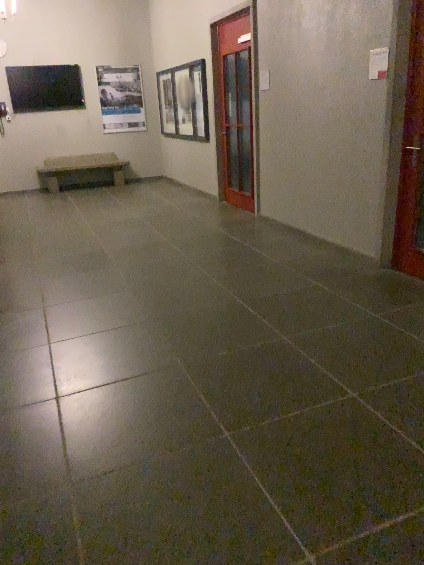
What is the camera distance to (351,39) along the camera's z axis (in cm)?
388

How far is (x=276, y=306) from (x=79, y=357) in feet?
4.57

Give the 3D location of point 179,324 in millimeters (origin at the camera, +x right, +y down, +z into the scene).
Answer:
(-220, 330, 3215)

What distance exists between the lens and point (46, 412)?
2355 millimetres

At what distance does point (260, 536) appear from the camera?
1.61 metres

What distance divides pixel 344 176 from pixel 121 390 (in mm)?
2887

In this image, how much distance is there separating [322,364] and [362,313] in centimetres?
73

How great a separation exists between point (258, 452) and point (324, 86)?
3.50 metres

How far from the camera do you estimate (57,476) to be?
1.93 meters

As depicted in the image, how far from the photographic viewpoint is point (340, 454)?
195cm

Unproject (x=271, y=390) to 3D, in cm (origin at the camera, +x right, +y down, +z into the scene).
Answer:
(31, 59, 241)

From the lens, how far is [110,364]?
9.07 ft

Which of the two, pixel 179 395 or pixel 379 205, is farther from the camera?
pixel 379 205

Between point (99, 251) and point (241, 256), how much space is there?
1.53 m

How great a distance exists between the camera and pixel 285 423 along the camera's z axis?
7.09ft

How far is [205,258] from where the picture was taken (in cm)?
455

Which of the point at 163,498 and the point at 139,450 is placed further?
the point at 139,450

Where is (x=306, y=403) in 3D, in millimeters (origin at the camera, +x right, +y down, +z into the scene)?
(466, 621, 2283)

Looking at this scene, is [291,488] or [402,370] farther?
[402,370]

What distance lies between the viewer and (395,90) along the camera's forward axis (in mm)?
3539

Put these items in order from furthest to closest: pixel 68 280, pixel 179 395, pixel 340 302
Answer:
1. pixel 68 280
2. pixel 340 302
3. pixel 179 395

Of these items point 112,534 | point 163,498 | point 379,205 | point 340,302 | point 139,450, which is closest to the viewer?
point 112,534

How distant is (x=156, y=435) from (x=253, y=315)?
51.9 inches
